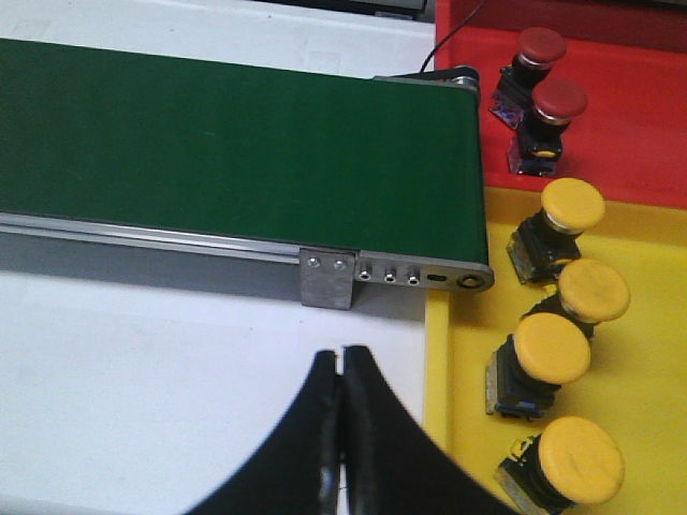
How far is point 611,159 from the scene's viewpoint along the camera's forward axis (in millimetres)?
451

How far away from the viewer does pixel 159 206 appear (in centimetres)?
31.3

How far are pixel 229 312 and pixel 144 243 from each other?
76 mm

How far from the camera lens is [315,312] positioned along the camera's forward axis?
0.359 meters

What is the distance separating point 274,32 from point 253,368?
34.6 centimetres

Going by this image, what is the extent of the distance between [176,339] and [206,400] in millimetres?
47

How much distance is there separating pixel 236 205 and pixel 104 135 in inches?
4.01

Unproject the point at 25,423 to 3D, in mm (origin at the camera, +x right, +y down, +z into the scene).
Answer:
(-183, 103, 309)

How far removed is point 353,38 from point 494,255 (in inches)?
10.77

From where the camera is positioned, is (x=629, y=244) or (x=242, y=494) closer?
(x=242, y=494)

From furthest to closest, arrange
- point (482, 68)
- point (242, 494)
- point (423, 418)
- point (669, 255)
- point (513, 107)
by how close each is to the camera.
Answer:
1. point (482, 68)
2. point (513, 107)
3. point (669, 255)
4. point (423, 418)
5. point (242, 494)

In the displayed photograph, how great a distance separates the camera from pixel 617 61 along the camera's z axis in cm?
52.8

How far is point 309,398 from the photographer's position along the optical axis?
3.54 inches

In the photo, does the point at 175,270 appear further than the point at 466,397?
Yes

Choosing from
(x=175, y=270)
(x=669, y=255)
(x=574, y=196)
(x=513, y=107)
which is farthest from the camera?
(x=513, y=107)

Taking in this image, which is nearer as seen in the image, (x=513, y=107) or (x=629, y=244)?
(x=629, y=244)

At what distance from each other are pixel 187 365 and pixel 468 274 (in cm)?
18.2

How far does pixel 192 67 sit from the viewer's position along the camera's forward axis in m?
0.379

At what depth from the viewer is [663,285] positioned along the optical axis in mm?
385

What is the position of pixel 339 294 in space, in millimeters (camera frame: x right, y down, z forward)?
(0, 32, 343)

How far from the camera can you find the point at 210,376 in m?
0.331

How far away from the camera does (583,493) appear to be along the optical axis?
0.763 feet

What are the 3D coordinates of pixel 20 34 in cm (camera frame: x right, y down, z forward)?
(-30.2, -19.9, 50.4)
